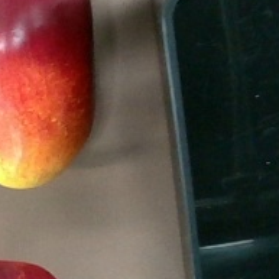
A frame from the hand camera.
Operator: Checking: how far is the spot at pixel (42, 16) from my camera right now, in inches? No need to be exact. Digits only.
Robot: 10
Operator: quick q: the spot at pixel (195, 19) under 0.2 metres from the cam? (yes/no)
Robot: No
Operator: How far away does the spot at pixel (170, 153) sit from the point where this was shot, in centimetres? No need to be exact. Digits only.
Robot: 34
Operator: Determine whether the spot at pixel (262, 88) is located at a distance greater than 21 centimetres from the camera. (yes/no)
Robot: Yes
